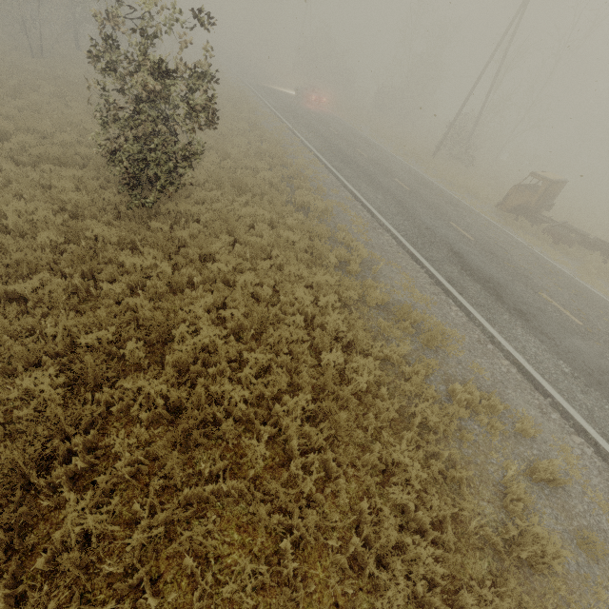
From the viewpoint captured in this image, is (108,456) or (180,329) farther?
(180,329)

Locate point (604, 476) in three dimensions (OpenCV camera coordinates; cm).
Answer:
(577, 330, 585)

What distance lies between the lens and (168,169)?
332 inches

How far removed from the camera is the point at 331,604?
12.4 ft

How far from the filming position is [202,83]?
730 cm

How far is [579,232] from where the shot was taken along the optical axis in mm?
15992

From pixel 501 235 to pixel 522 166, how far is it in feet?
71.9

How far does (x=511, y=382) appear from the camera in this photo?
23.8 feet

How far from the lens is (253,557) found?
3.96 meters

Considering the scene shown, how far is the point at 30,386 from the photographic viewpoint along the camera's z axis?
4.38 metres

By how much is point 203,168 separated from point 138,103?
4605 mm

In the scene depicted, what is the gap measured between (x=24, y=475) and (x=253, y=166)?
44.6 feet

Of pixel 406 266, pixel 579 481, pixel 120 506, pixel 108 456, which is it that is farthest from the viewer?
pixel 406 266

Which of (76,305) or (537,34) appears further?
(537,34)

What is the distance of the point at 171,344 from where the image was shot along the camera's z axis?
19.6 feet

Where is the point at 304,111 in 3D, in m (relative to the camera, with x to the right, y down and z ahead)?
(0.04, -16.95, 26.78)

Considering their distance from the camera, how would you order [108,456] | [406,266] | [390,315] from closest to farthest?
1. [108,456]
2. [390,315]
3. [406,266]

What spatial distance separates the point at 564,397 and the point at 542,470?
2.58 meters

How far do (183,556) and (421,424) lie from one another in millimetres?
4398

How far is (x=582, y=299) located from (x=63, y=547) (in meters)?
15.1

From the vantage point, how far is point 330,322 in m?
7.02

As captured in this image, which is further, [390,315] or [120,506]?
[390,315]

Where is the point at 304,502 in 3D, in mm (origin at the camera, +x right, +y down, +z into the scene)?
(-7, 2746, 4215)
